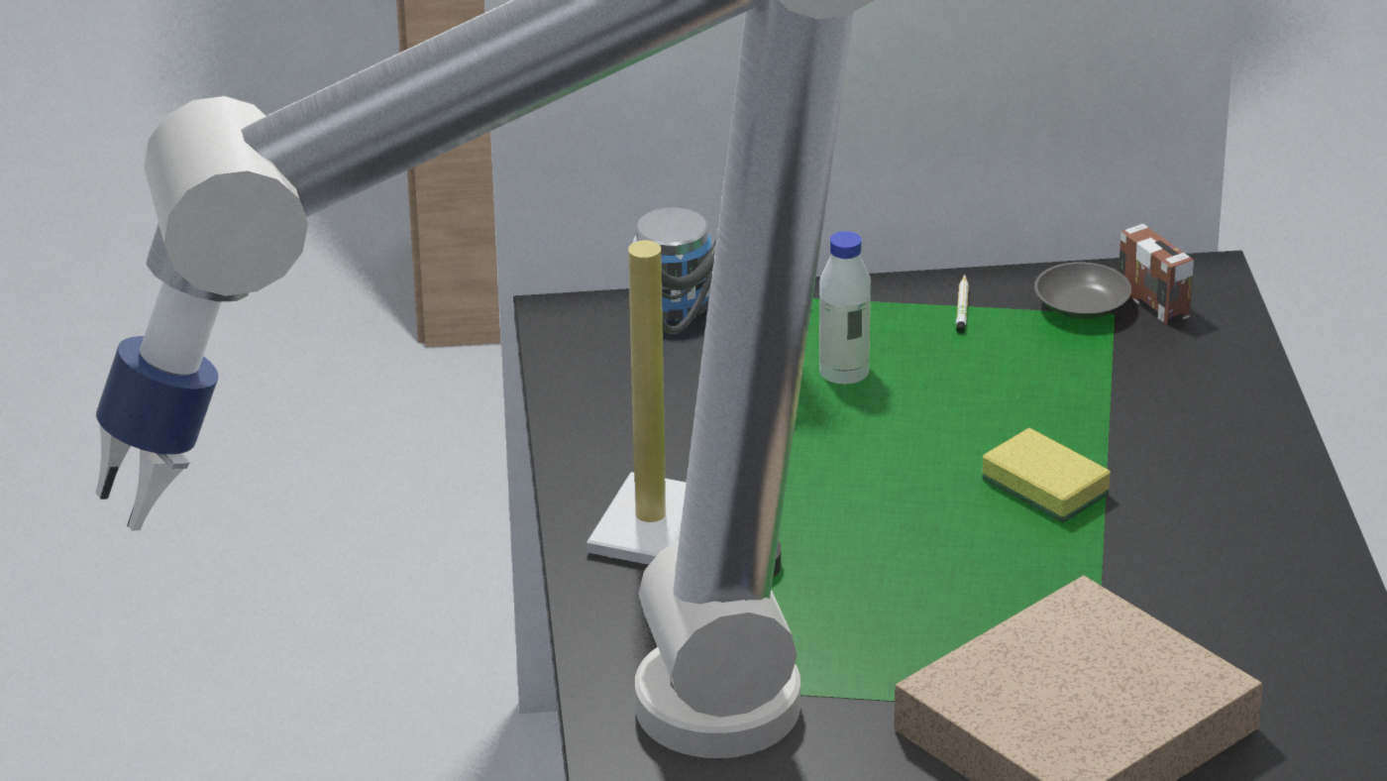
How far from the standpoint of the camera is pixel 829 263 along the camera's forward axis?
3610 mm

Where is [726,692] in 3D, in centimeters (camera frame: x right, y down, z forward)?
(2.8, 25.3, 315.7)

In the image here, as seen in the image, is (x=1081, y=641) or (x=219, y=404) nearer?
(x=1081, y=641)

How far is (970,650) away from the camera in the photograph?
3.22 meters

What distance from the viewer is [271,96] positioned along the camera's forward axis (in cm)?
549.2

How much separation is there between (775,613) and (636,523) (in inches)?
13.17

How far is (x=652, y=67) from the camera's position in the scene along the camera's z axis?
3.84 metres

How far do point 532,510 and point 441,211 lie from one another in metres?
0.79

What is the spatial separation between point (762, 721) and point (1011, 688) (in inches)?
8.36

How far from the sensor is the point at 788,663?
315.6cm

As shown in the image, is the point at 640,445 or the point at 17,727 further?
the point at 17,727

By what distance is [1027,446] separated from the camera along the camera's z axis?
3.52m

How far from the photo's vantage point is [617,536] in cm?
343.0

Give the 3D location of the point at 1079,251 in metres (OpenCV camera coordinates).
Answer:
(0.412, -0.149, 4.011)

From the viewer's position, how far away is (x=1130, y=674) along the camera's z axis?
3.19 m

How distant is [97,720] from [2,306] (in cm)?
91.8

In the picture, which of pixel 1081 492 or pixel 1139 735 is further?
pixel 1081 492
